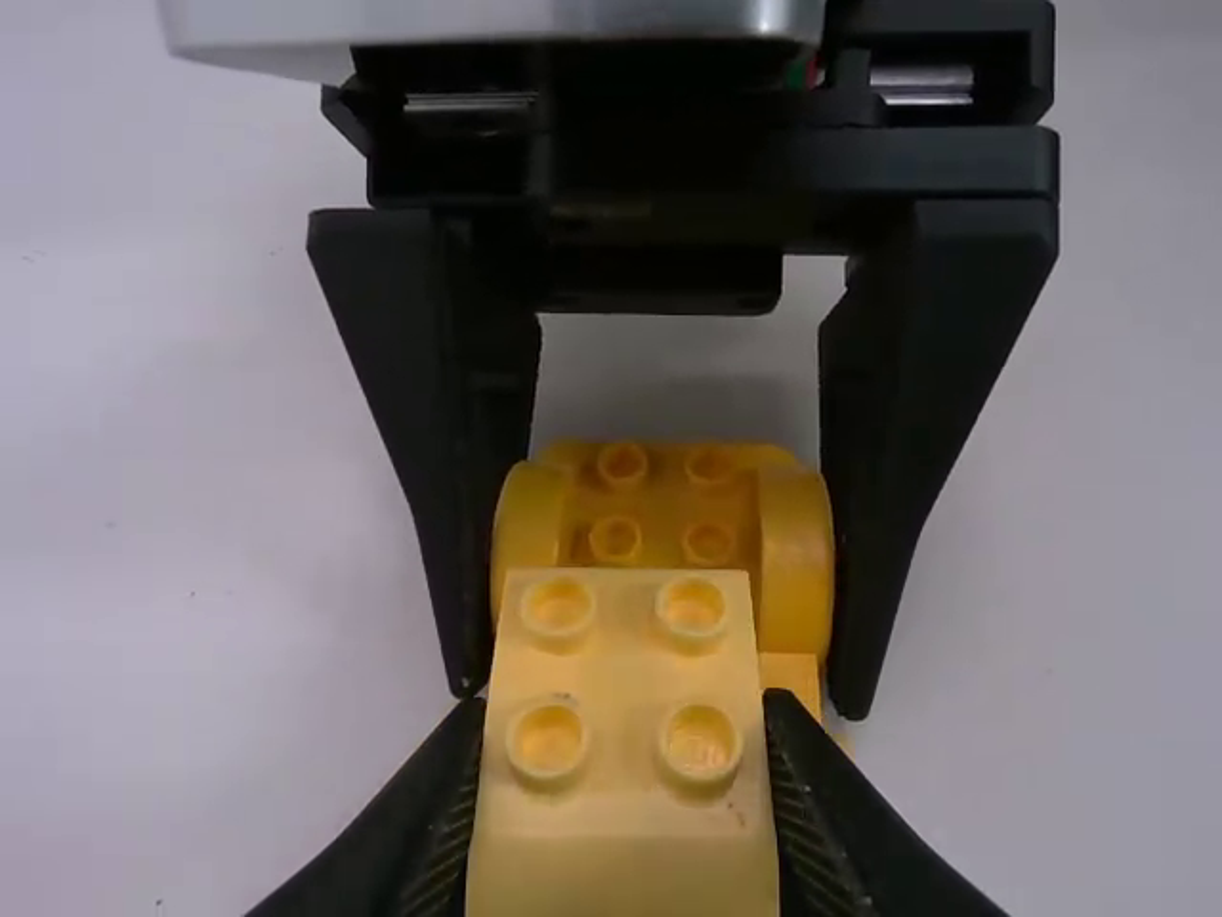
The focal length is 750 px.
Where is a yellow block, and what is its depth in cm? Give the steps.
Position in the image: (625, 801)
Endpoints: (485, 743), (764, 743)
Size in pixels = 764 - 485 = 279 px
Real size ~ 3.1 cm
Distance from the camera = focal length * real size / size in pixels = 750 * 3.1 / 279 = 8.3 cm
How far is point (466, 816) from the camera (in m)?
0.073
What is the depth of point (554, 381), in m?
0.184
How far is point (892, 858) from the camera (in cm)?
5.7
